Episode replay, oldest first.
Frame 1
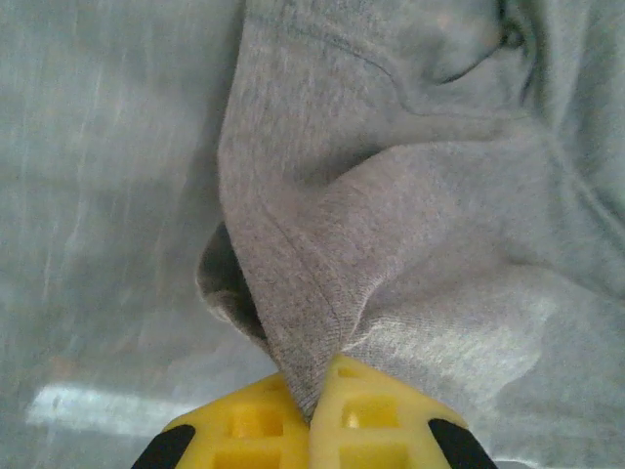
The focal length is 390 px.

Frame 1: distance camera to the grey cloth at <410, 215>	21 centimeters
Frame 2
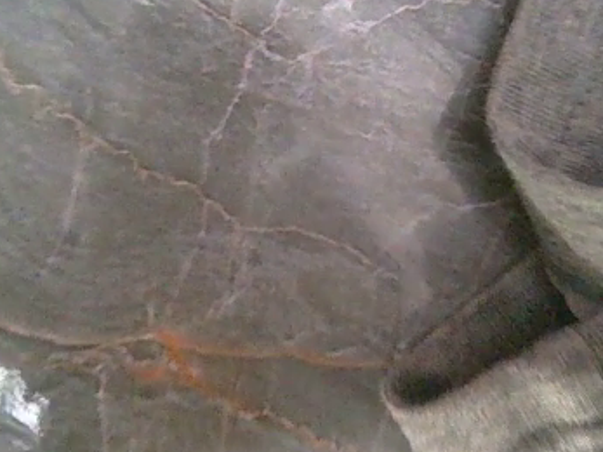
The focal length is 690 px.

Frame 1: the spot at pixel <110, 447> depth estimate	18 centimeters
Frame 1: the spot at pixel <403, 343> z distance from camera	19 centimeters
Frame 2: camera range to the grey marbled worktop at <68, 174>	10 centimeters
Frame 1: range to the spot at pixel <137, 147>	18 centimeters
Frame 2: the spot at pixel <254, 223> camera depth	10 centimeters
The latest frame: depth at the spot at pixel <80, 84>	9 centimeters
